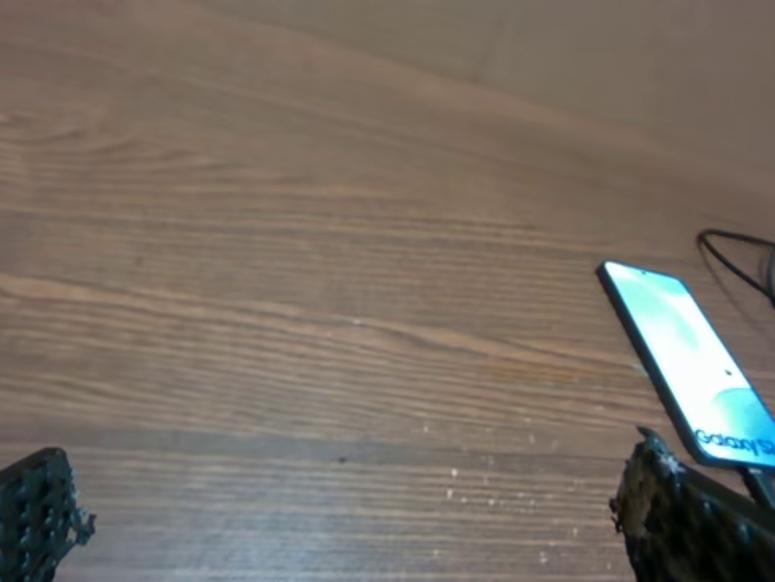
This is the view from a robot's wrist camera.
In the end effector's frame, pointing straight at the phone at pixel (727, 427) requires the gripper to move down.
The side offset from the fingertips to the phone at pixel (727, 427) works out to 9.1 in to the right.
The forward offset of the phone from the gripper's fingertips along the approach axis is 6.6 in.
